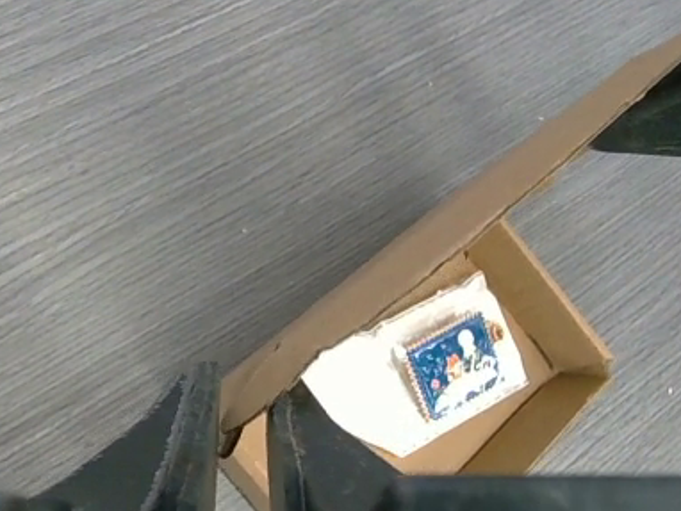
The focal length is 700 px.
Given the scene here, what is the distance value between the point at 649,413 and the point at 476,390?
8.3 cm

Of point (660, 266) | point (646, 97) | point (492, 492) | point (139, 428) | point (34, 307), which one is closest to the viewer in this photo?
point (492, 492)

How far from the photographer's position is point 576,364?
0.28m

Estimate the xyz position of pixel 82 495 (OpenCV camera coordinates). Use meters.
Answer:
(-0.028, 0.026, 0.073)

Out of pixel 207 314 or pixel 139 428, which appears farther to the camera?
pixel 207 314

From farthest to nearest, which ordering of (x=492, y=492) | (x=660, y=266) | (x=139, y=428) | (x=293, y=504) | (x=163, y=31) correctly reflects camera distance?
(x=660, y=266)
(x=163, y=31)
(x=139, y=428)
(x=293, y=504)
(x=492, y=492)

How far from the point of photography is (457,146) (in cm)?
30.0

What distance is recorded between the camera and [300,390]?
0.12 meters

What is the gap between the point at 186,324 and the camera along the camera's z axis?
0.24 m

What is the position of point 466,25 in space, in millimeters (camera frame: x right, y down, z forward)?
(54, -100, 318)

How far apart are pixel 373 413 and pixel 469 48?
0.17m

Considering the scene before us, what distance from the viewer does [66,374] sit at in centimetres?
22.0

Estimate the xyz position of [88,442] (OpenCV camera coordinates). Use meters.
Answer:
(-0.082, 0.061, 0.216)

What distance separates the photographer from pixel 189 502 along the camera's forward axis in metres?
0.08

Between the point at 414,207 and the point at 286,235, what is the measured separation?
0.182ft

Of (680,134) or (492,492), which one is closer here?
(492,492)

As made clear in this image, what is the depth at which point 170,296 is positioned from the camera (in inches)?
9.42

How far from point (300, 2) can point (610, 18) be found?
0.15 metres

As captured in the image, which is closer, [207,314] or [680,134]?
[680,134]

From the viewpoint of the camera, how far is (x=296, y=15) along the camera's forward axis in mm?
289

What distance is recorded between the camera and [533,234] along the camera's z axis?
11.87 inches

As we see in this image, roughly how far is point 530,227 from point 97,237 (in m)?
0.17

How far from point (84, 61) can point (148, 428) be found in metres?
0.19
